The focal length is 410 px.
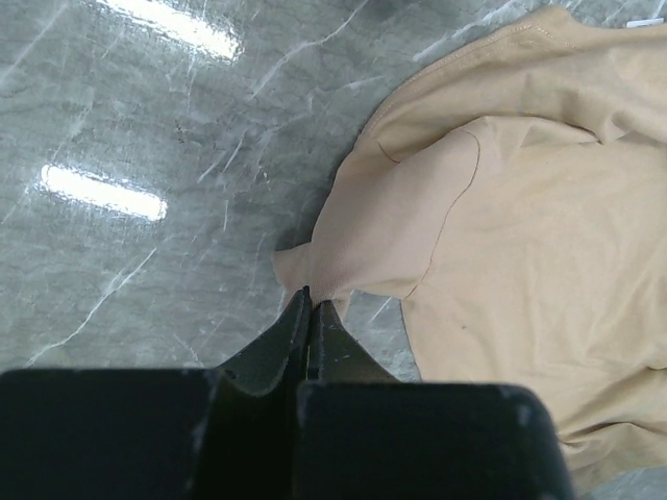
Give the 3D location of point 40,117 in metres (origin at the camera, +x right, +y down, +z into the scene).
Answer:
(-0.149, -0.069, 0.206)

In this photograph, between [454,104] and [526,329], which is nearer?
[454,104]

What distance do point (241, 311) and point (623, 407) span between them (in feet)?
1.390

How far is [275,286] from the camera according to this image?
0.917 feet

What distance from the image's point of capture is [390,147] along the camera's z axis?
10.39 inches

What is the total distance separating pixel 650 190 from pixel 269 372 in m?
0.403

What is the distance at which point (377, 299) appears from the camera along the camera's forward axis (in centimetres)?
30.8

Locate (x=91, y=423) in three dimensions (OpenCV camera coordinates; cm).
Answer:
(-1.9, 1.3, 3.1)

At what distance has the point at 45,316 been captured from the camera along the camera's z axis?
0.243 meters

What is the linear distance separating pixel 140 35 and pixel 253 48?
57 mm

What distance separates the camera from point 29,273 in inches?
9.12

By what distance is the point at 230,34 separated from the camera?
0.216 meters

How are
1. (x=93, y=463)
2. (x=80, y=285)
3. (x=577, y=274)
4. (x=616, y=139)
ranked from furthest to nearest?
1. (x=577, y=274)
2. (x=616, y=139)
3. (x=80, y=285)
4. (x=93, y=463)

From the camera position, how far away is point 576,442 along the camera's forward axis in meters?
0.444

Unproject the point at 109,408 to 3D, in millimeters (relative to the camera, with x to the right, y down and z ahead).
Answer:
(-18, 12, 32)

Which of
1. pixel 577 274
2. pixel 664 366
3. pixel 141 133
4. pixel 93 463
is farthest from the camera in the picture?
pixel 664 366

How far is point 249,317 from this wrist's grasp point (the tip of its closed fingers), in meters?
0.145

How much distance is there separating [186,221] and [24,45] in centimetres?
11.3

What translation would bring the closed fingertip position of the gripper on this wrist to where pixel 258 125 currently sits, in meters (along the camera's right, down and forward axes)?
(-0.037, -0.092, 0.088)

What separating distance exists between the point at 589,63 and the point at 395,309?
0.716 feet

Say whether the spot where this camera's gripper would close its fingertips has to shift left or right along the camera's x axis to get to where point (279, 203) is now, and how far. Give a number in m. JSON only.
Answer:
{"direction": "left", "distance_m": 0.027}

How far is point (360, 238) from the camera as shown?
0.196 metres

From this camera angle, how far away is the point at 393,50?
24.3 cm

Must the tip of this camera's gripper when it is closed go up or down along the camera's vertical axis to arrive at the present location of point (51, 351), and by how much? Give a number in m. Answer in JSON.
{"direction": "down", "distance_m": 0.044}

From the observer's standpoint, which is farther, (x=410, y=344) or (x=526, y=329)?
(x=526, y=329)

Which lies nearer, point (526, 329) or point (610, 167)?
point (610, 167)

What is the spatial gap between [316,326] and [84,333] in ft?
0.693
